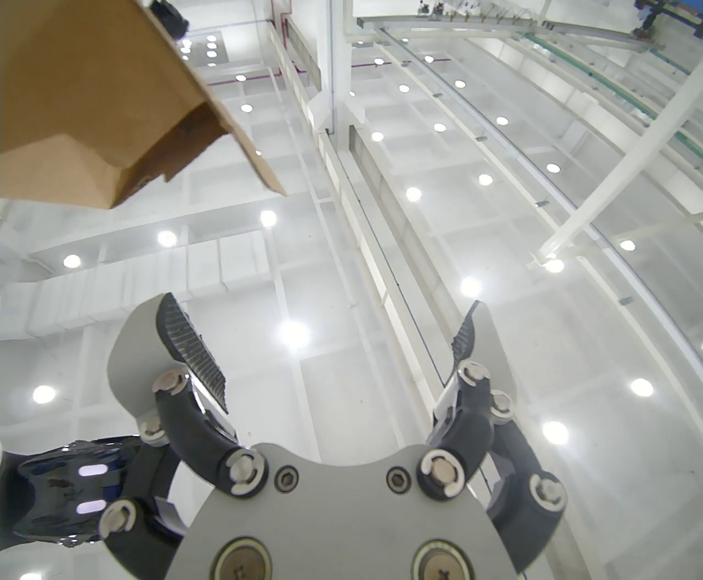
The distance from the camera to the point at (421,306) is 4.048 m.
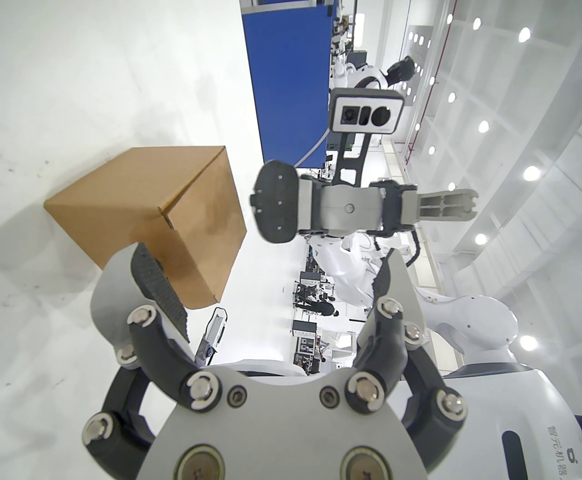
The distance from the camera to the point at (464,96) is 5.000 m.
